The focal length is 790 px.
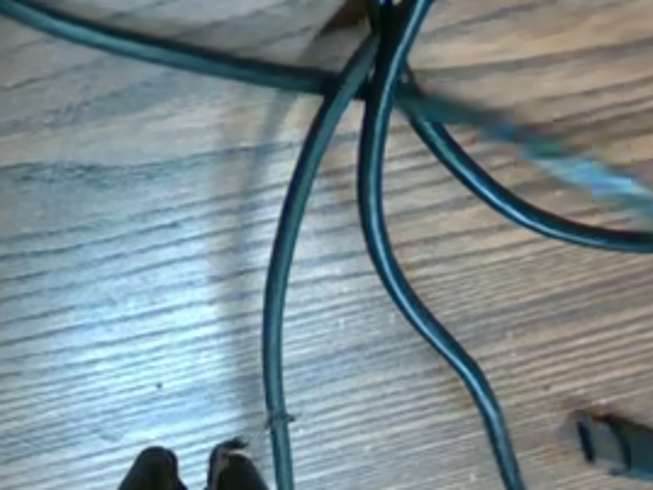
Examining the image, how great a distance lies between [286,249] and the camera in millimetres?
171

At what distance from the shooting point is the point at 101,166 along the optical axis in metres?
0.153

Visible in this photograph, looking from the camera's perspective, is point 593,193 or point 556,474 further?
point 556,474

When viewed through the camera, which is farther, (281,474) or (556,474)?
(556,474)

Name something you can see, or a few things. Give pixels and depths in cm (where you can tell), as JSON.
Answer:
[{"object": "cables", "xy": [381, 20]}, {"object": "black plug", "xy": [627, 447], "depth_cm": 24.2}]

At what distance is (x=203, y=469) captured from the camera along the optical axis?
0.205m

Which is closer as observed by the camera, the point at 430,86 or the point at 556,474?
the point at 430,86

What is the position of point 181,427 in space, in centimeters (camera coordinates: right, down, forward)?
(-3.6, 4.5, 19.5)

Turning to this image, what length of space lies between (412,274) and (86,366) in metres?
0.080

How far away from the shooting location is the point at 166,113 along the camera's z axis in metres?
0.152

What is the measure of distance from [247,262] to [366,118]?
42 millimetres

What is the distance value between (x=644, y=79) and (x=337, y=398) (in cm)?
10.4

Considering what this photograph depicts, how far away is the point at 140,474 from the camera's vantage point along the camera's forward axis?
0.084 m

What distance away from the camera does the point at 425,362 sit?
21.0 cm

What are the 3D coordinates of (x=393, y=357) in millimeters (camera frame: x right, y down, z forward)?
(16, 28, 206)

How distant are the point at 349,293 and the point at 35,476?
8.9cm

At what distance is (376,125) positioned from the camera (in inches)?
6.27

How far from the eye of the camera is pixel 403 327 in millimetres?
202
